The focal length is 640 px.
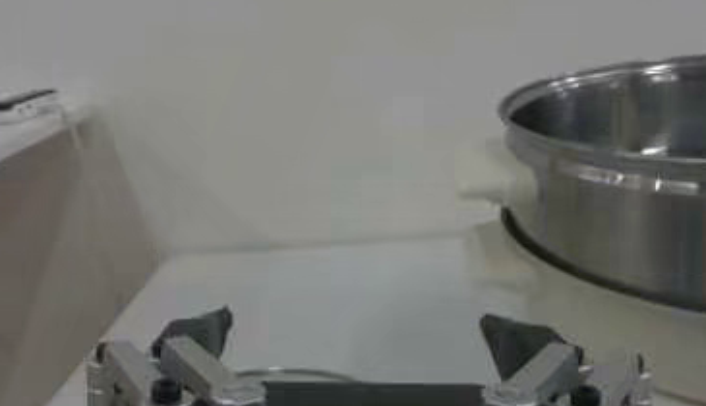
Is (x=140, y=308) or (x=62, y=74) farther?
(x=62, y=74)

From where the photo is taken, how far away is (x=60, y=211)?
2.662 feet

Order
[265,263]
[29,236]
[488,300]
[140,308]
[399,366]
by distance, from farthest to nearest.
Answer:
[29,236], [265,263], [140,308], [488,300], [399,366]

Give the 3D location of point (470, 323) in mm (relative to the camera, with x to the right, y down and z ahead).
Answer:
(106, 108, 582)

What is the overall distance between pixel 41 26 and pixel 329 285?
46.2cm

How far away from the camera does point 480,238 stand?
44.6 centimetres

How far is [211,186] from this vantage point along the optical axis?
0.78 m

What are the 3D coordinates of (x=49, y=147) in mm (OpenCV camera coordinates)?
(-379, -69, 777)

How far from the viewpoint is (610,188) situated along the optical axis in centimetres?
32.0

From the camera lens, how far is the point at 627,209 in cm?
31.6

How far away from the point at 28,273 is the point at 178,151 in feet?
0.92

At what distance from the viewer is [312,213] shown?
776 mm

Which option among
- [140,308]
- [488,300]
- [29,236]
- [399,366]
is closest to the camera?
[399,366]

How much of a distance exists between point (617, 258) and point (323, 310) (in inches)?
14.25

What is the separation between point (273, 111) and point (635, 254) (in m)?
0.50

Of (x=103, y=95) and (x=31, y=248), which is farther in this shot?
(x=31, y=248)

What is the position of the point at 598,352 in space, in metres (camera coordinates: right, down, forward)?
(0.138, 0.084, 0.367)

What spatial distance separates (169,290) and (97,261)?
6.70 inches

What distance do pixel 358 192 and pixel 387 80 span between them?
0.14 meters

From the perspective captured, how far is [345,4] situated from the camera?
2.282 feet

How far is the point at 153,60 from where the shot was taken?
0.74 meters

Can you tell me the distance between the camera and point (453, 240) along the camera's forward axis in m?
0.74

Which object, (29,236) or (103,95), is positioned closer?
(103,95)
